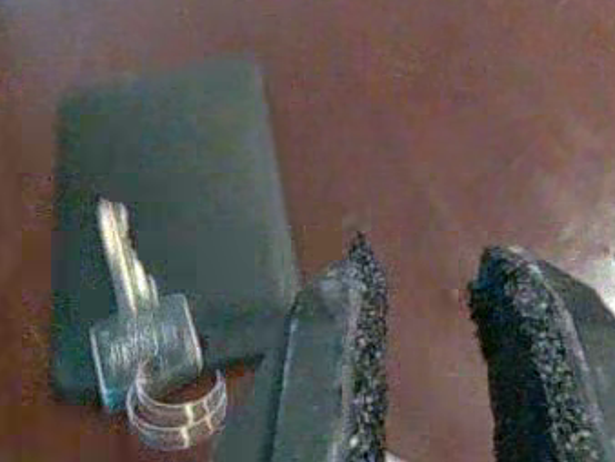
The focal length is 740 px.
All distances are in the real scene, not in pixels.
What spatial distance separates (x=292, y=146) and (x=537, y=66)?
0.08 m

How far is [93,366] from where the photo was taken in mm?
180

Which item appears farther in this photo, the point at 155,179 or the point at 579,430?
the point at 155,179

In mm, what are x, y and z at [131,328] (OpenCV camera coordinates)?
(-42, 23, 183)

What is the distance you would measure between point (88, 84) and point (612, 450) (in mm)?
205

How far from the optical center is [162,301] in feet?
0.61

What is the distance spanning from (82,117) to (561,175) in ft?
0.47

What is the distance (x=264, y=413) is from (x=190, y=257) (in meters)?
0.12

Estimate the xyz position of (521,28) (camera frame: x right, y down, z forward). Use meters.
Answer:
(0.068, -0.064, 0.224)

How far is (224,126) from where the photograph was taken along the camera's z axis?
0.713ft

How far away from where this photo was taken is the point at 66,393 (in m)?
0.18

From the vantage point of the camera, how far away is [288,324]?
8.6 centimetres

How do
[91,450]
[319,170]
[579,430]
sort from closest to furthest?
[579,430] < [91,450] < [319,170]

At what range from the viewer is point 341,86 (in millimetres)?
221

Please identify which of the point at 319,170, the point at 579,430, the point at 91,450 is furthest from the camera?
the point at 319,170

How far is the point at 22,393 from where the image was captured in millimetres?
181

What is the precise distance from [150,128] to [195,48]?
0.04m

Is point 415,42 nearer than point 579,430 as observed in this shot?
No

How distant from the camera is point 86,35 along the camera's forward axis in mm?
248

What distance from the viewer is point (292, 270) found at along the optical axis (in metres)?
0.19

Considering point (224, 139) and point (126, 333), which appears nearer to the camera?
point (126, 333)

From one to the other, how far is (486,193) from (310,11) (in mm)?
92

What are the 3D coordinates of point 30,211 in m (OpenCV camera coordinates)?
(-0.076, -0.006, 0.211)
